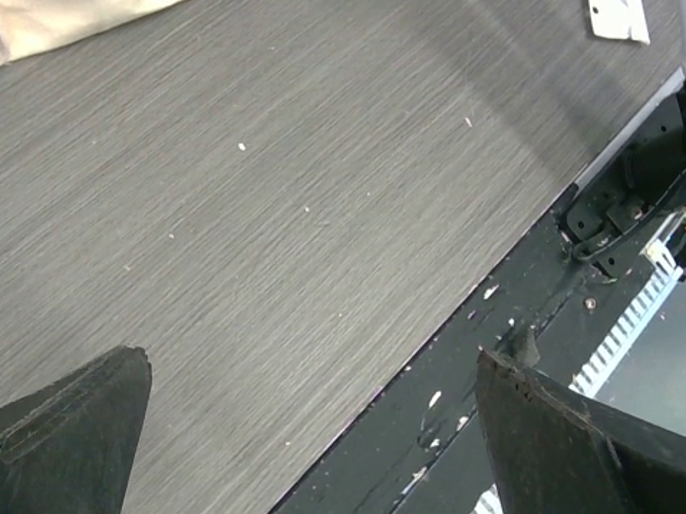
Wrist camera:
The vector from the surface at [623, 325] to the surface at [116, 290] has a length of 39.1 cm.
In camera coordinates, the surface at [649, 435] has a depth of 8.6 cm.
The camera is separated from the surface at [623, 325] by 46.4 cm.
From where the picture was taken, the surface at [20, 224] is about 33.6 cm away.
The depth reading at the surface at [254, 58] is 41.1 cm.
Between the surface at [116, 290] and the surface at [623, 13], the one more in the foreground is the surface at [116, 290].
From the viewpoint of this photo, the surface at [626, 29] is 53.5 cm away.
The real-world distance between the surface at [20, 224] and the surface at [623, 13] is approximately 53.8 cm.
